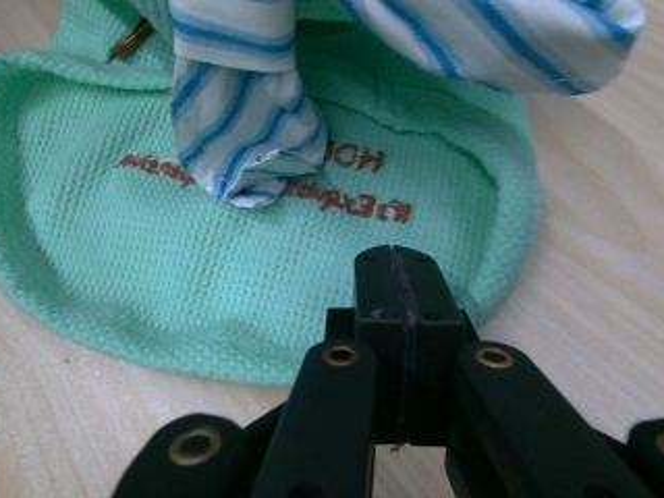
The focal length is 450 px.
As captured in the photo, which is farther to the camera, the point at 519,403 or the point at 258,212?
the point at 258,212

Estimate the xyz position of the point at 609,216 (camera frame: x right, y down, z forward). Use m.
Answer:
(0.082, -0.010, 0.130)

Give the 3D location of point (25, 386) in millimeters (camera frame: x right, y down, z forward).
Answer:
(-86, 39, 129)

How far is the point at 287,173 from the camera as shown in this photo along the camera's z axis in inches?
5.46

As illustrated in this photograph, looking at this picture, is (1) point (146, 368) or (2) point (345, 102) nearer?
(1) point (146, 368)

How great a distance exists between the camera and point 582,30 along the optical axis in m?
0.081

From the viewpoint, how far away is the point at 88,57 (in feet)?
0.559

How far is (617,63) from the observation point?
0.085m

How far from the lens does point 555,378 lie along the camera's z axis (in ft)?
0.375

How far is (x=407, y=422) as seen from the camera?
0.073 meters

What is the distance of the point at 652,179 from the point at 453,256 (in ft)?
0.219

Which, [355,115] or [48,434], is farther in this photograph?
[355,115]

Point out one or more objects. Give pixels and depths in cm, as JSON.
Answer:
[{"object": "green cloth", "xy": [164, 272], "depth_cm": 13.8}, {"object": "dangling striped cloth", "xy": [250, 135], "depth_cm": 13.1}]

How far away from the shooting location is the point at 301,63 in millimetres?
157

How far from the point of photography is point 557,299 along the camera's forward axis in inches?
4.80

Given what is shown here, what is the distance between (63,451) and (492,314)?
120mm

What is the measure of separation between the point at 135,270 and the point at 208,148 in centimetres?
4.4

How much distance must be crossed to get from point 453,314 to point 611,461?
3.1 centimetres
